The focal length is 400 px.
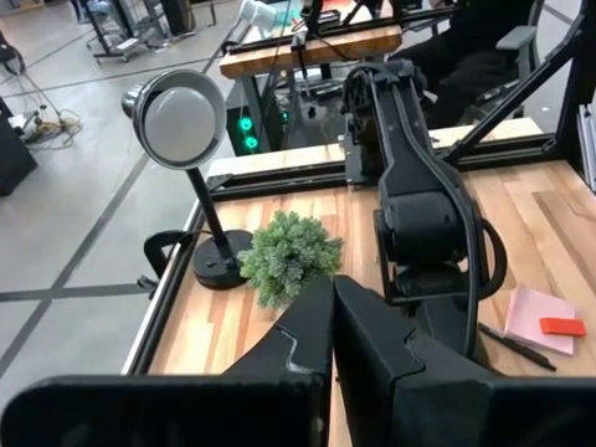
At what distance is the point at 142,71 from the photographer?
490.8 centimetres

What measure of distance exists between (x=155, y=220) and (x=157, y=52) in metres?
3.737

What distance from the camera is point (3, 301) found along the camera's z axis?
209.5cm

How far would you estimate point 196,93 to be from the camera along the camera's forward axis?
505 millimetres

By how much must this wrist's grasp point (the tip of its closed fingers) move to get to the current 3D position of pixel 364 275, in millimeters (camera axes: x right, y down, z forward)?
(95, 62, 532)

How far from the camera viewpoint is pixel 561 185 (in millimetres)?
711

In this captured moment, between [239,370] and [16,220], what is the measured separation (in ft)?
10.709

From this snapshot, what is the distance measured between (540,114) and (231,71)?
171.3cm

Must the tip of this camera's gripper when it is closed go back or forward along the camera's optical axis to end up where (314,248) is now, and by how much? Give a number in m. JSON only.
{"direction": "forward", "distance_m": 0.429}

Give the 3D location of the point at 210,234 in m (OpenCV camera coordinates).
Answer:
(-0.168, 0.020, 0.776)

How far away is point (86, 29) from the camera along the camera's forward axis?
6056 millimetres

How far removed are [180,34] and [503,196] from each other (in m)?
5.932

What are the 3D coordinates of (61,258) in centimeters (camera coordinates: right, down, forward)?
(-134.3, 20.1, 228.0)

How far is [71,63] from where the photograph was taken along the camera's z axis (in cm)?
528.7

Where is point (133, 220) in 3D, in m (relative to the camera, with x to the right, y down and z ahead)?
(-0.997, -0.019, 2.443)

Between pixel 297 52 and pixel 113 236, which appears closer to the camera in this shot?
pixel 297 52

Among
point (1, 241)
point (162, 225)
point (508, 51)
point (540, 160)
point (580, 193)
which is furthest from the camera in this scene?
point (1, 241)

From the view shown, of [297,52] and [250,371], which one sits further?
[297,52]

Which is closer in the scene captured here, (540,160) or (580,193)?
(580,193)

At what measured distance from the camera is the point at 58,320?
1899 millimetres

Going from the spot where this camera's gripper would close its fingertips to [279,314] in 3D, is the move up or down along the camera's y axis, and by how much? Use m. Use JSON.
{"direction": "down", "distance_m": 0.119}

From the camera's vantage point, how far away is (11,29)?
574.9 cm

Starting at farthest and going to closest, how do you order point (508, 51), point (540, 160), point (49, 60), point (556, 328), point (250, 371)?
point (49, 60), point (508, 51), point (540, 160), point (556, 328), point (250, 371)

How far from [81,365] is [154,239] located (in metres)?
1.246

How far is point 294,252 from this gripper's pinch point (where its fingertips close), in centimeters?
42.5

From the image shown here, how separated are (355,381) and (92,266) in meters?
2.384

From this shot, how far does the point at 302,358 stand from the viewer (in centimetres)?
6.3
